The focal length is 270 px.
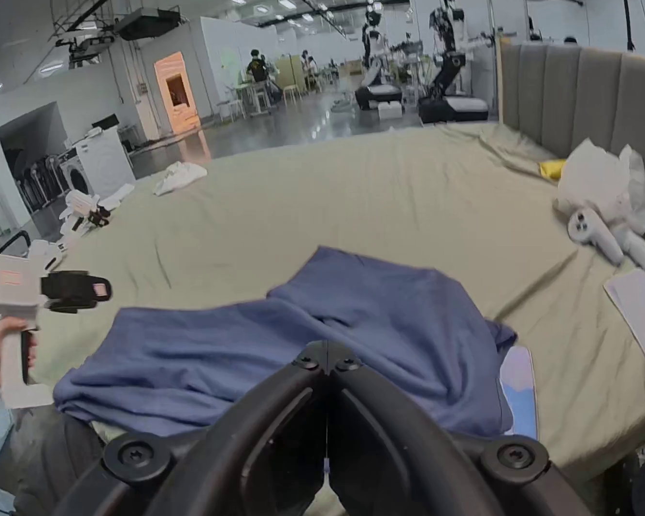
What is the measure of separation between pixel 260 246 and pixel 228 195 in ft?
1.09

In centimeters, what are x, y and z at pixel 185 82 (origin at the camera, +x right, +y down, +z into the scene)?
(-368.4, -447.0, 561.5)

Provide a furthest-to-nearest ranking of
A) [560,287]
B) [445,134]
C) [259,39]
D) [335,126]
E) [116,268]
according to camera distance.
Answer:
[259,39], [335,126], [445,134], [116,268], [560,287]

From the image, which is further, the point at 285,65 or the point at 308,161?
the point at 285,65

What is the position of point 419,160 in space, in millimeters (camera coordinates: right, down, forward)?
(279, -276, 722)

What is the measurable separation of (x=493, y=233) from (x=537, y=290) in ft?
0.47

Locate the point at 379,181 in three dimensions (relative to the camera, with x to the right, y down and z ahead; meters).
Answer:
(0.142, -0.189, 0.658)

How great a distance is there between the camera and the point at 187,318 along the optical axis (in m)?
0.40

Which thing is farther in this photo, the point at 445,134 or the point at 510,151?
the point at 445,134

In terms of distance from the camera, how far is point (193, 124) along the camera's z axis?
6.27 metres

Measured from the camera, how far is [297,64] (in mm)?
5621

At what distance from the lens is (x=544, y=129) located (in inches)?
23.83

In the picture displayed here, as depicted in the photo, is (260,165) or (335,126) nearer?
(260,165)

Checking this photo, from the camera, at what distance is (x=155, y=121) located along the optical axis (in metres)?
6.13

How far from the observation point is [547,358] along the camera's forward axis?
0.24 meters

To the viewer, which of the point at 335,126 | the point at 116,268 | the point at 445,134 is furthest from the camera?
the point at 335,126

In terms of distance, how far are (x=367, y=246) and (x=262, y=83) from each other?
21.169ft

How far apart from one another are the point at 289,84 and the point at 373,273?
7.04 metres

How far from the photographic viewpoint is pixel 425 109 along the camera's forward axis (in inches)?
86.98

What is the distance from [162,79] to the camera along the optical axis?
5.48m

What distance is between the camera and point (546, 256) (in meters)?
0.35

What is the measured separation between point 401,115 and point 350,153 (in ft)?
9.13

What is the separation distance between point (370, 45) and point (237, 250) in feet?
13.14
